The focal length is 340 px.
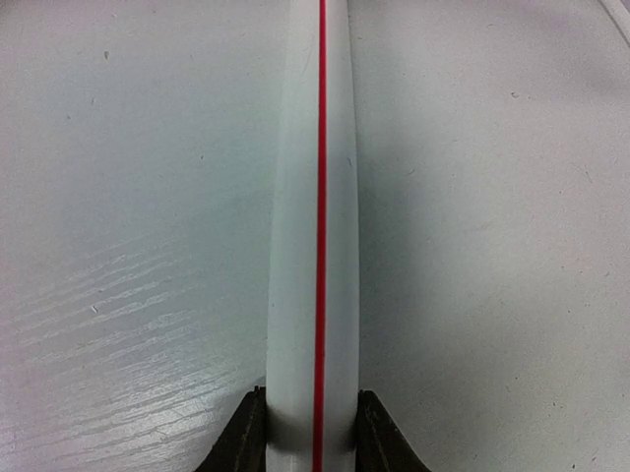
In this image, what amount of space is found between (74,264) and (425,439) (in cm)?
12.9

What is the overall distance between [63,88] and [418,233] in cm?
15.3

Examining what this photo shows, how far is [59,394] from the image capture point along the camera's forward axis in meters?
0.082

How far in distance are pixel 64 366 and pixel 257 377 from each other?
6.4 cm

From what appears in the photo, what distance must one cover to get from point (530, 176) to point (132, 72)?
17.3cm

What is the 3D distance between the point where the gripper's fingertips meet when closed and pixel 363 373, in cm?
1.8

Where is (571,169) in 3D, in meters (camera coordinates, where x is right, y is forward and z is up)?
(0.132, 0.132, 0.034)

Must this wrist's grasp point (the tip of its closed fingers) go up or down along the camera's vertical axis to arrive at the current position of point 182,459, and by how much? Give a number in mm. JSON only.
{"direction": "down", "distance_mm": 17}

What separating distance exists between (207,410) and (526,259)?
0.127 meters

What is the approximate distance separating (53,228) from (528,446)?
0.639 ft

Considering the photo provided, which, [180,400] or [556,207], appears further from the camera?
[556,207]

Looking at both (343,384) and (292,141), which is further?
(292,141)

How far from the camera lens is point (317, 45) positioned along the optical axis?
121 millimetres

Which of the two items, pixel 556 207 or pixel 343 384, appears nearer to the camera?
pixel 343 384

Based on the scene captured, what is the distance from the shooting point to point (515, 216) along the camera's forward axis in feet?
0.391

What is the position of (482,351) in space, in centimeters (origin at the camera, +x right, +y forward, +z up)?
(6.2, 10.4, -4.0)

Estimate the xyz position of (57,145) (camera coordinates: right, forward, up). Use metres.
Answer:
(-0.095, 0.102, 0.035)

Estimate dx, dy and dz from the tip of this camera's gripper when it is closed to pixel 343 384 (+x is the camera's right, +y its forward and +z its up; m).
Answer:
(0.008, -0.006, 0.010)

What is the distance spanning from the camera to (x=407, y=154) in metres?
0.119

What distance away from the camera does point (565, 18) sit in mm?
183

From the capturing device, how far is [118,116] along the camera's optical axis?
0.352 feet

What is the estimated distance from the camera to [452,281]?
109 mm

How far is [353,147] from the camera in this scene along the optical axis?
114 mm

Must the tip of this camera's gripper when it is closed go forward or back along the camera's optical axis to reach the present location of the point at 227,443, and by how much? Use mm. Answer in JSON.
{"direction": "back", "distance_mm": 29}

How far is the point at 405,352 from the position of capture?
10.1 centimetres
